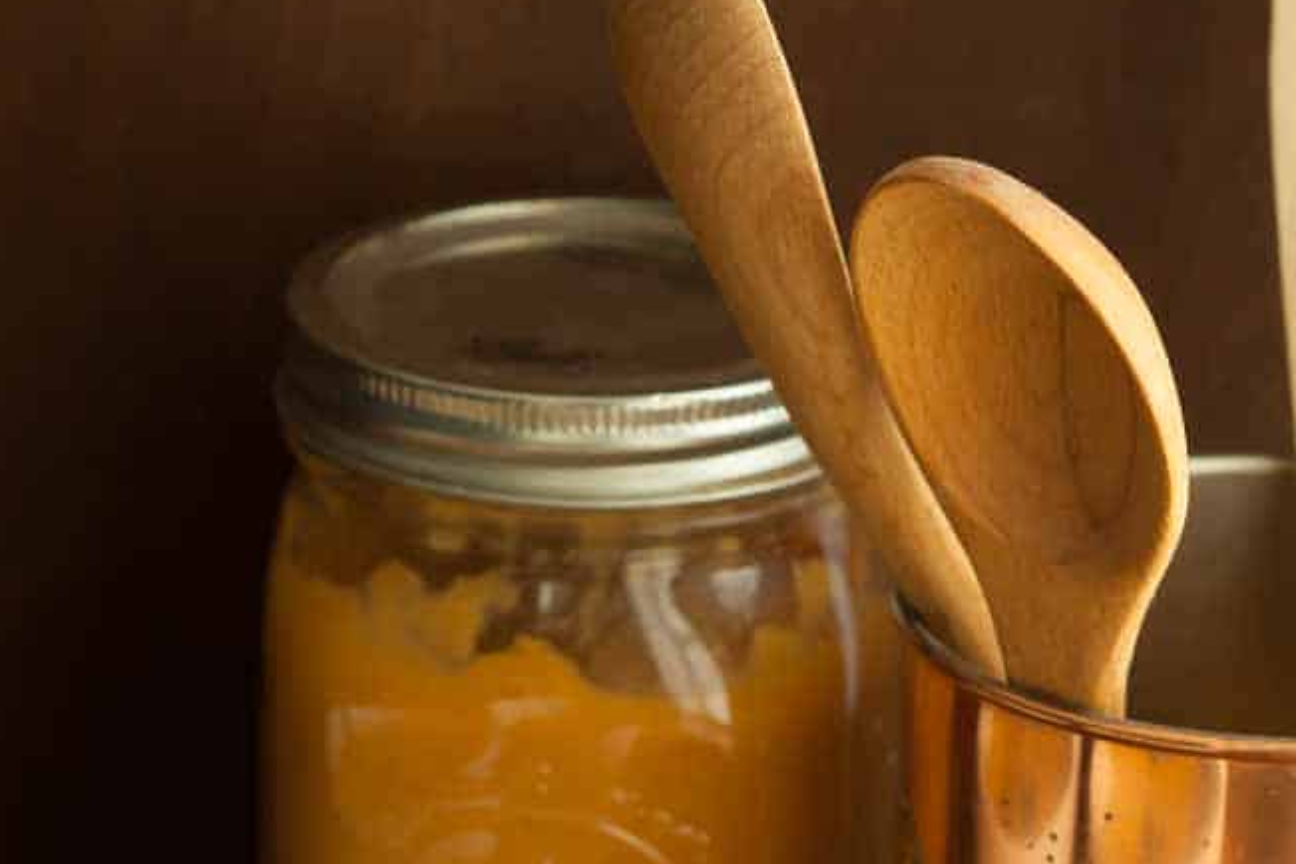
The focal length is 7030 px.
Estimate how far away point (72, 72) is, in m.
1.226
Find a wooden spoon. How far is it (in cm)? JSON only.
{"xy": [761, 200], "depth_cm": 109.1}
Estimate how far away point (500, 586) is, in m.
1.164
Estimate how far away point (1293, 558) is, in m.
1.187
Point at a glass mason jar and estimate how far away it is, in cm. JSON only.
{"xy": [574, 759], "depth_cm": 116.4}
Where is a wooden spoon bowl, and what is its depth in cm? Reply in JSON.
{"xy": [1028, 415], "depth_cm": 107.3}
